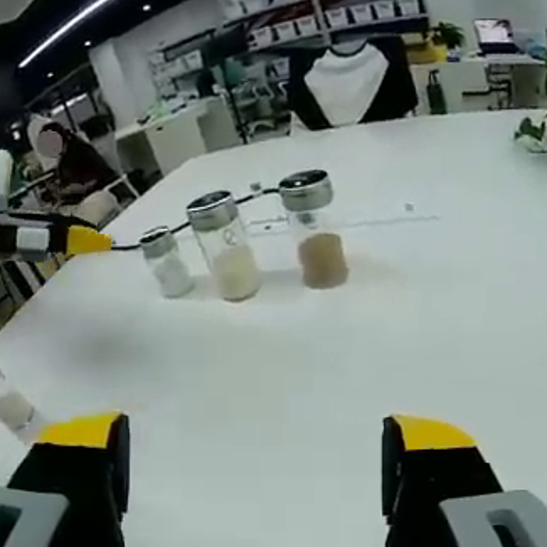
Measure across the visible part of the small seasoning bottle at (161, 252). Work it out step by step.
True span ≈ 9.5 cm
Edges: (150, 229), (182, 294)
Span in pixels = √((182 − 150)² + (294 − 229)²) = 72 px
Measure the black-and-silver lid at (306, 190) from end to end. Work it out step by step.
True span ≈ 5.3 cm
Edges: (281, 199), (331, 182)
Span in pixels = √((331 − 281)² + (199 − 182)²) = 53 px
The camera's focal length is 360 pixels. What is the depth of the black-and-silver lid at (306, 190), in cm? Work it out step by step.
Depth = focal length × true span ÷ span in pixels = 360 × 5.3 ÷ 53 = 36.0 cm
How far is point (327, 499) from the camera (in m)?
0.196
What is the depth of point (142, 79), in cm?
513.5
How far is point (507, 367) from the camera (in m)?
0.225
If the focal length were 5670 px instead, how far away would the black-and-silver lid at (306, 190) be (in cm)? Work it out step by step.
Depth = focal length × true span ÷ span in pixels = 5670 × 5.3 ÷ 53 = 567.0 cm
